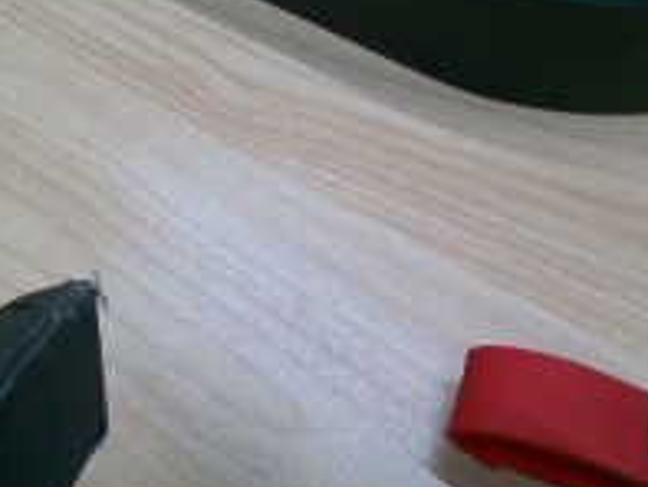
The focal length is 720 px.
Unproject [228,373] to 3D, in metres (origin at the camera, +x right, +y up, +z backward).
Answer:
(-0.017, -0.024, -0.129)

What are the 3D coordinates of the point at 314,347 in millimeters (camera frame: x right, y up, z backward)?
(-2, -20, -133)

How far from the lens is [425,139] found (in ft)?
0.550

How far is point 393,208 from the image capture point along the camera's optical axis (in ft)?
0.507

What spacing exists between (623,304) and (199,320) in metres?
0.084

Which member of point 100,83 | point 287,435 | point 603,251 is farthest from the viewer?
point 100,83

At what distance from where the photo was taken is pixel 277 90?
6.89 inches

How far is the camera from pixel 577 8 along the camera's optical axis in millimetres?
153

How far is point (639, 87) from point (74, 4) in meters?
0.143

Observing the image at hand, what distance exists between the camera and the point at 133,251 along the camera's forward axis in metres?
0.144

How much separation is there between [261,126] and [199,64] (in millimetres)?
27

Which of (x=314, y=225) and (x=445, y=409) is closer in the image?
(x=445, y=409)

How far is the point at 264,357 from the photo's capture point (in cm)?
13.1

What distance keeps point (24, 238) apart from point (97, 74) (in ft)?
0.167

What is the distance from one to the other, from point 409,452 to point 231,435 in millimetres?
31

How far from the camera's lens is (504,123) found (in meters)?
0.172

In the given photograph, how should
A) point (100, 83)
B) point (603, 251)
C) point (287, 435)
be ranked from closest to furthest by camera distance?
point (287, 435) < point (603, 251) < point (100, 83)

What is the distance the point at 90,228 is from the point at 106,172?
0.051 ft

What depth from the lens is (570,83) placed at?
169 mm

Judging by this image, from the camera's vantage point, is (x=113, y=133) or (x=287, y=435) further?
(x=113, y=133)

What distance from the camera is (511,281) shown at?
0.144 meters

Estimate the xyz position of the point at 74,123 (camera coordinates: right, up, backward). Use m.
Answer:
(-0.057, 0.027, -0.165)
